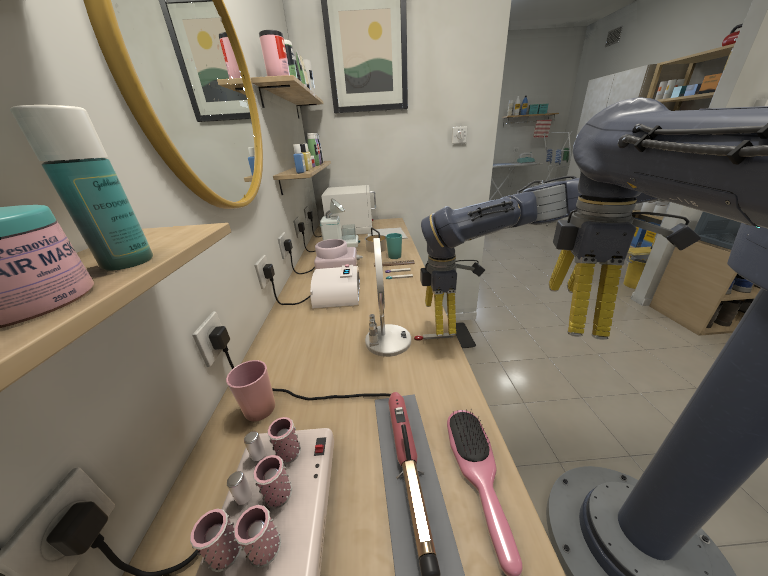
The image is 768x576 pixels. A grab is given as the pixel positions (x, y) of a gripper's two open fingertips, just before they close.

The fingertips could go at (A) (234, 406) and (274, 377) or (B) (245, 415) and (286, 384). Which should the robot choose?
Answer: A

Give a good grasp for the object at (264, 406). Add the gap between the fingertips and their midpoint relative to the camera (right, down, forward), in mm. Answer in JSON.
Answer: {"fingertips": [[235, 407], [275, 377]], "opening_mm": 85, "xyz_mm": [-242, 196, 539]}

